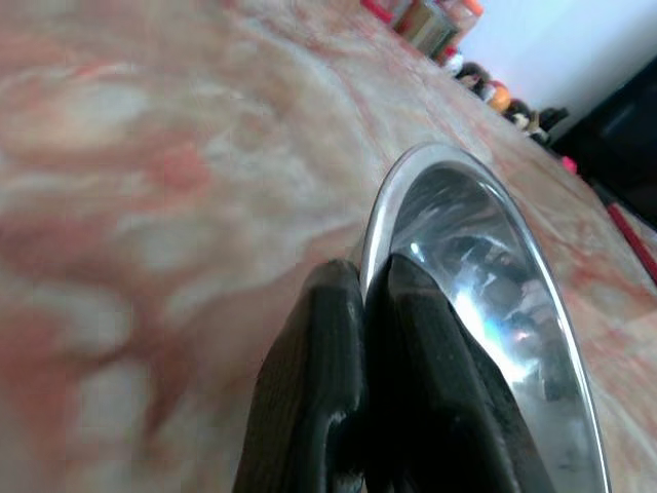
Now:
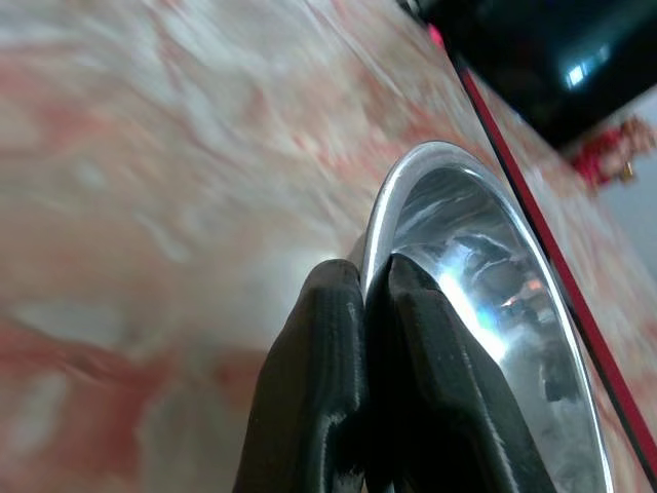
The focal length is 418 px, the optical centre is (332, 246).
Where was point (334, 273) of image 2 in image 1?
on the gripper
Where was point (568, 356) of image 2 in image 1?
moved
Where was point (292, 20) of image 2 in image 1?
hidden
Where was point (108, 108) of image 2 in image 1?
hidden
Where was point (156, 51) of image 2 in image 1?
hidden
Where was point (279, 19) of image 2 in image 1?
hidden
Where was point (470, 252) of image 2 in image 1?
moved
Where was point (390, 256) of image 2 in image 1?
on the gripper
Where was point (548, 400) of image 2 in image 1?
moved
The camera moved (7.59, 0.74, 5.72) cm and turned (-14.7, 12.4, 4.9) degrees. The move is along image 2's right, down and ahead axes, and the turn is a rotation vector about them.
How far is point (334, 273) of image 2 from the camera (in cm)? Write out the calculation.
Match in image 1: it moves with the camera, so can't triangulate
Depth by eye ≈ 8.3 cm
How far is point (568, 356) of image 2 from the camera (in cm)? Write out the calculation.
Match in image 1: it moved, so can't triangulate
Depth by eye ≈ 19.5 cm
